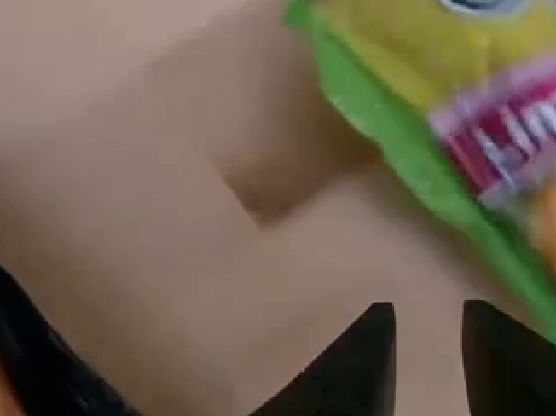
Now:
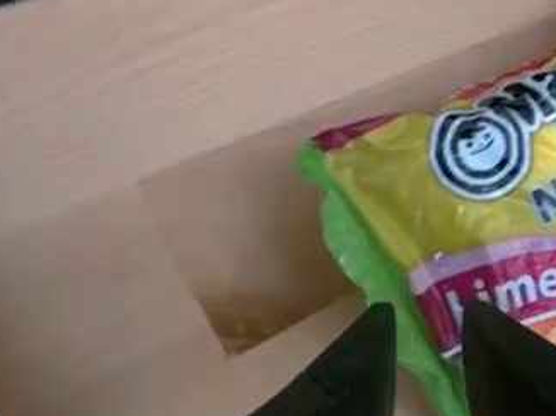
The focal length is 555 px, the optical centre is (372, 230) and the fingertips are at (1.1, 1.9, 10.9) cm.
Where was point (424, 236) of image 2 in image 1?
[437, 71]
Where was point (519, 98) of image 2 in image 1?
out of view
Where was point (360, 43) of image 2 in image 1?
out of view
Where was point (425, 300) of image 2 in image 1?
[450, 143]
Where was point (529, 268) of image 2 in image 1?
out of view
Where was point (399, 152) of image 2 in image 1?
out of view
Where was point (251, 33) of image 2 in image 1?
out of view
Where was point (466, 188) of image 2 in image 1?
[476, 7]
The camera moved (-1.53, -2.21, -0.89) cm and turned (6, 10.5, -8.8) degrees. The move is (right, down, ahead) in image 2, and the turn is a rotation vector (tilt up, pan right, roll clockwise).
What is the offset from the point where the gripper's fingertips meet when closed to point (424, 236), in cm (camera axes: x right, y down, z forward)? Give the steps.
Match in image 1: (437, 71)
Lens distortion: small
With the camera's turn undone = (437, 71) rotated by (-6, -10.5, 8.8) degrees = (353, 137)
Shift in y = 137 - 236 = -99 px
Pixels from centre = 137 - 230 = -93 px
Depth = (focal length × move down - pixels from centre × move ahead) / shift = (555 × (-2.21) - (-93) × (-0.89)) / (-99) = (-1226.55 - 82.77) / (-99) = -1309.32 / (-99) = 13.2 cm
Right of the camera = (x - centre x) × depth / focal length = (424 - 372) × 13.2 / 555 = 1.2 cm
Down from the camera = (y - centre y) × depth / focal length = (236 - 230) × 13.2 / 555 = 0.1 cm
Offset = (right, down, depth) - fingertips = (1.2, 0.1, 13.2) - (1.1, 1.9, 10.9) = (0.1, -1.8, 2.3) cm
If I closed now, would that point be between the fingertips? no
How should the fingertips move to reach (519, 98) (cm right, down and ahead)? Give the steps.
Match in image 1: out of view, so can't triangulate
Estimated depth ≈ 13.4 cm
Right of the camera = (x - centre x) × depth / focal length = (519 - 372) × 13.4 / 555 = 3.5 cm
Down from the camera = (y - centre y) × depth / focal length = (98 - 230) × 13.4 / 555 = -3.2 cm
Offset = (right, down, depth) - fingertips = (3.5, -3.2, 13.4) - (1.1, 1.9, 10.9) = (2.4, -5.1, 2.5) cm
If I closed now, would that point be between the fingertips? no
